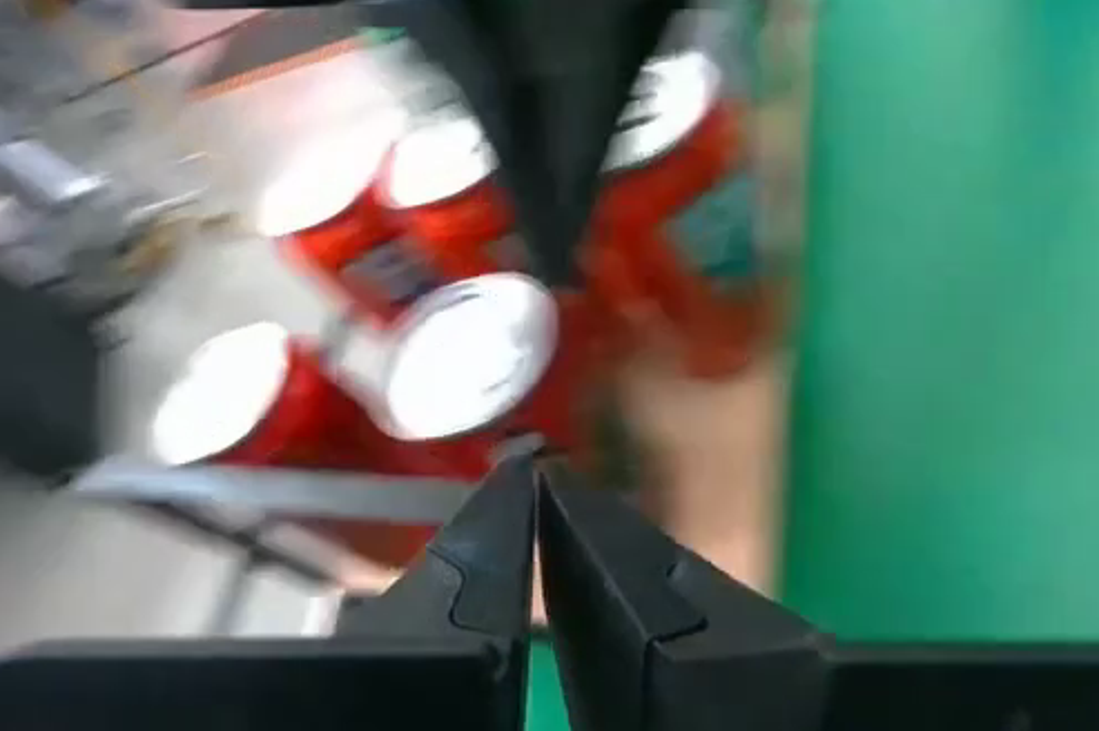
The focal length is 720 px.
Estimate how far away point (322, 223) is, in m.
0.293
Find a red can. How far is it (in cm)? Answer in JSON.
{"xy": [319, 215], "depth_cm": 29.4}
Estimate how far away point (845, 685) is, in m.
0.035
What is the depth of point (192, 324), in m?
2.347
